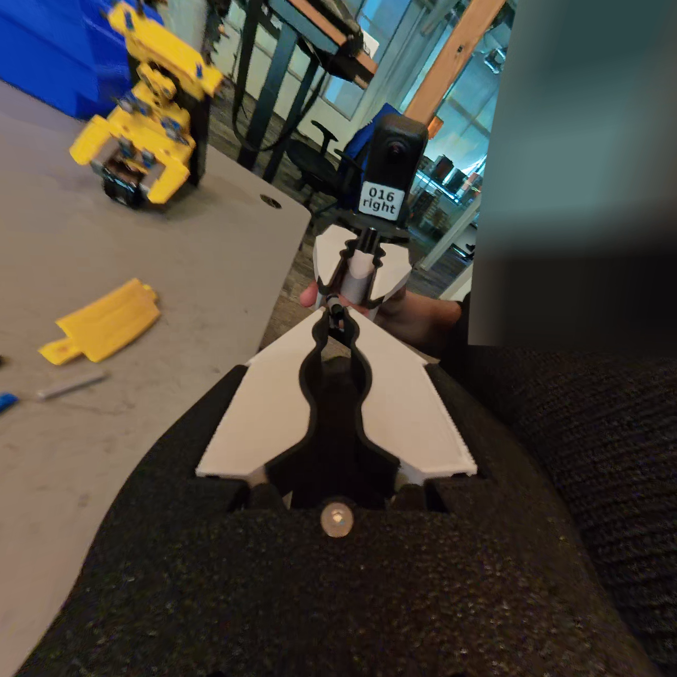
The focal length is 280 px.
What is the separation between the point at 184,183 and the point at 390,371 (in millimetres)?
349

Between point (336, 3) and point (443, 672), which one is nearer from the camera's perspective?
point (443, 672)

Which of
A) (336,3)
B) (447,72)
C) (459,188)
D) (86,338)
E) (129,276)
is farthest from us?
(459,188)

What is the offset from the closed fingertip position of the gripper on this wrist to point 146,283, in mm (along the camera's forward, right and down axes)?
(44, -133, -24)

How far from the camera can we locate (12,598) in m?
0.087

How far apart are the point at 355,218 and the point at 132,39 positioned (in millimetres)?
207

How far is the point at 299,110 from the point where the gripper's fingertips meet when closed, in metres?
2.654

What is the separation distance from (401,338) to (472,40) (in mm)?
2728

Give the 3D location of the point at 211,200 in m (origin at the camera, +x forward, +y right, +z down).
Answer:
(0.330, -0.148, -0.161)

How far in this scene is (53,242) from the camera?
17.9cm

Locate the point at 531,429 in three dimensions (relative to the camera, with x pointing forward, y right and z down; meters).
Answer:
(0.177, 0.120, 0.057)

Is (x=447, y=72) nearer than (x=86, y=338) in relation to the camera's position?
No

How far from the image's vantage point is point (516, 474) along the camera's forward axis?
64 mm

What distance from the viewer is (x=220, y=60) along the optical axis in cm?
426.3

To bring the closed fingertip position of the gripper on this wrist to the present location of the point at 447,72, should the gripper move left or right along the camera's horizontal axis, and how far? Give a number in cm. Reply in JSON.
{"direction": "right", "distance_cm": 78.7}

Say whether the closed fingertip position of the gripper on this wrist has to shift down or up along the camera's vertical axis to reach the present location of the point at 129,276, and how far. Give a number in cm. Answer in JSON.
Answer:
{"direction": "up", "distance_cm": 2.8}

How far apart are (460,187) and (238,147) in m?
3.711

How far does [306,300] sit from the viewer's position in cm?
24.2

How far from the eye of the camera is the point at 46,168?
0.219m

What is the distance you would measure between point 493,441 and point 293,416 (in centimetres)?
5.1

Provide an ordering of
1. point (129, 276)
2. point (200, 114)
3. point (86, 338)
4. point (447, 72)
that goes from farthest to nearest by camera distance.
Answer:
1. point (447, 72)
2. point (200, 114)
3. point (129, 276)
4. point (86, 338)

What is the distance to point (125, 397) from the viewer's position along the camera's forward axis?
14.1 centimetres

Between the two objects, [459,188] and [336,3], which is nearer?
[336,3]

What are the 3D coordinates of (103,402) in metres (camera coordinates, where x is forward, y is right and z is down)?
(0.135, -0.112, 0.030)

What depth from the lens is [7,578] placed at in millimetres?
89

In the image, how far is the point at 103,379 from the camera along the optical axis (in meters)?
0.142
